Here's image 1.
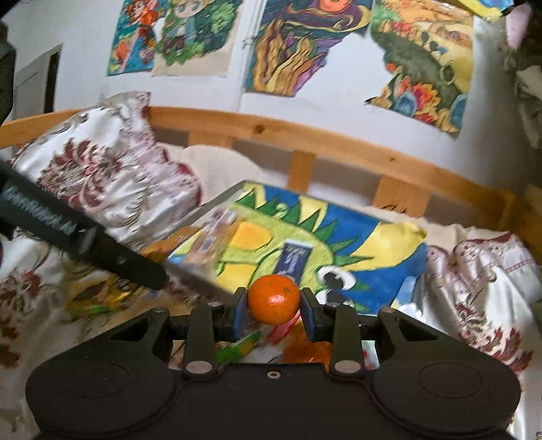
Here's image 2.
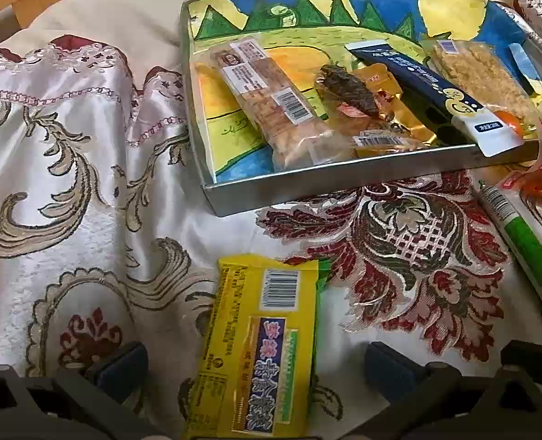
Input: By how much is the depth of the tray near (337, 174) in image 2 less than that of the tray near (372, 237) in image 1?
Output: 21.9 cm.
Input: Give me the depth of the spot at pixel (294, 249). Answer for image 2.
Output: ~18.4 cm.
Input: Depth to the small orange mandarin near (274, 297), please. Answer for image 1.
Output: ~13.3 cm.
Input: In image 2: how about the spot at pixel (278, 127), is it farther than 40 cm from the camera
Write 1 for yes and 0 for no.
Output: 0
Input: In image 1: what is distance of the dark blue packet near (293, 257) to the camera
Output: ~35.3 cm.
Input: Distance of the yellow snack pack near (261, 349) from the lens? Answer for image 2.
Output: ~14.1 cm.
